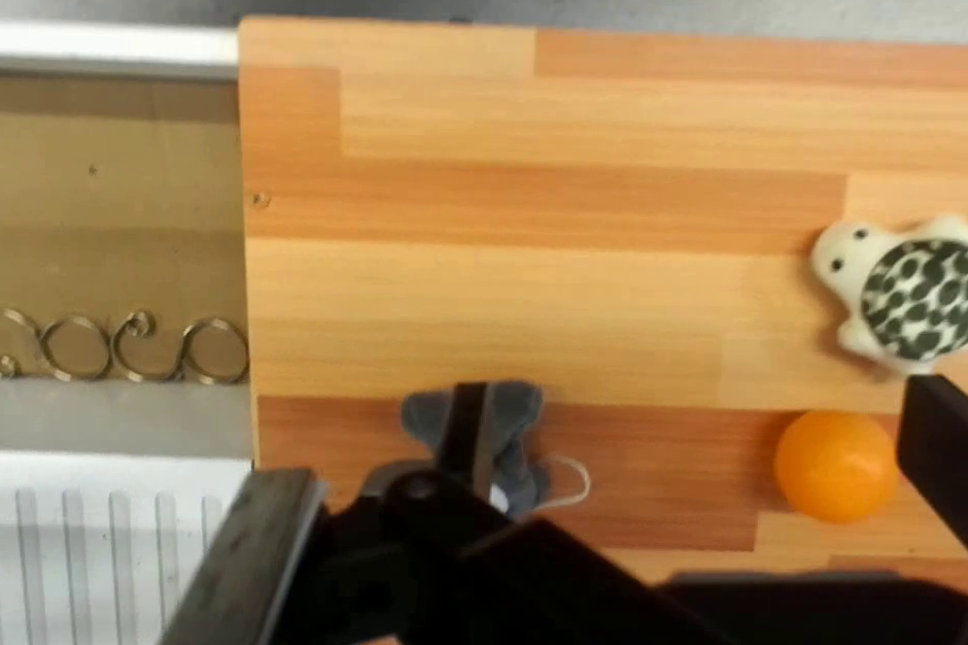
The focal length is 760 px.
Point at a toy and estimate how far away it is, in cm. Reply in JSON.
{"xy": [913, 279], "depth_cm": 26.4}
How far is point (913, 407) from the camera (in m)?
0.16
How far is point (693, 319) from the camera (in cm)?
30.0
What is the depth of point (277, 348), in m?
0.30
